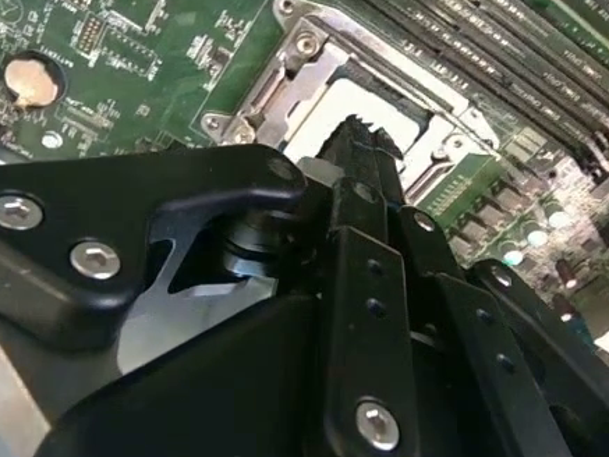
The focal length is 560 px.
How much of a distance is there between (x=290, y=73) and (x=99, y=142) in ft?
0.289

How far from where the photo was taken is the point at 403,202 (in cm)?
13.5

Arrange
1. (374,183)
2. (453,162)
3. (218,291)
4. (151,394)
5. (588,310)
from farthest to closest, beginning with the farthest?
(588,310) → (453,162) → (374,183) → (218,291) → (151,394)

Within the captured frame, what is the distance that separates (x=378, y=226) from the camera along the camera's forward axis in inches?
4.42

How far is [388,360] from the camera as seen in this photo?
7.5 cm

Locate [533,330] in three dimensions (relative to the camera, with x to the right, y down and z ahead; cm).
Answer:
(4.3, 1.9, 10.5)

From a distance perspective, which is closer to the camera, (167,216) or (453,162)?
(167,216)

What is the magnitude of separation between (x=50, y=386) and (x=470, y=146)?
0.181m

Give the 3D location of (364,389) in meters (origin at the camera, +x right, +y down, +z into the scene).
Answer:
(0.007, 0.019, 0.068)

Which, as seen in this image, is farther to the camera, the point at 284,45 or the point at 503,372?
the point at 284,45

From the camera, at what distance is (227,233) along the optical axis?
10.7 centimetres

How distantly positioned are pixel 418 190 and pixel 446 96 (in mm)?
41

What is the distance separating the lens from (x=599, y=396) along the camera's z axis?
0.093 metres

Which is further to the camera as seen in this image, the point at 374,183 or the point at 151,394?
the point at 374,183

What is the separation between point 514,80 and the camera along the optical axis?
0.641 feet

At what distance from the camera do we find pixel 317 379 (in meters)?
0.070

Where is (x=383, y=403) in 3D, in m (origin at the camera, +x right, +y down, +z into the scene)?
(0.010, 0.021, 0.068)

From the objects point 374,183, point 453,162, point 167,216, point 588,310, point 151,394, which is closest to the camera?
point 151,394

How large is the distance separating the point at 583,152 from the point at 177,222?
0.176m

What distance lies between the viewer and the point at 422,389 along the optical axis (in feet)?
0.269

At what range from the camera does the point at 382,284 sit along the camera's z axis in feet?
0.292

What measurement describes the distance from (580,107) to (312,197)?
13.6cm

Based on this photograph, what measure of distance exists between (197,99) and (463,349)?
0.160 m
